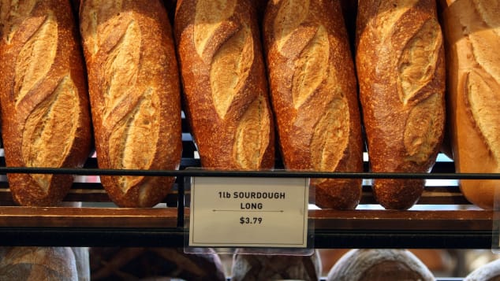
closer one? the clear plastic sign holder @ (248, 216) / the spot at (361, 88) the clear plastic sign holder @ (248, 216)
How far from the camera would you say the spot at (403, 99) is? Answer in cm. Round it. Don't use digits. eighty-five centimetres
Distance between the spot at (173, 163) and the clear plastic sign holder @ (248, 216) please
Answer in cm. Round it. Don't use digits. thirteen centimetres
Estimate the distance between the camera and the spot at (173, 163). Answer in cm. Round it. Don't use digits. eighty-four centimetres
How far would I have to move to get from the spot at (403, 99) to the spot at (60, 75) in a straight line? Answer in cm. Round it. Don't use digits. thirty-six centimetres
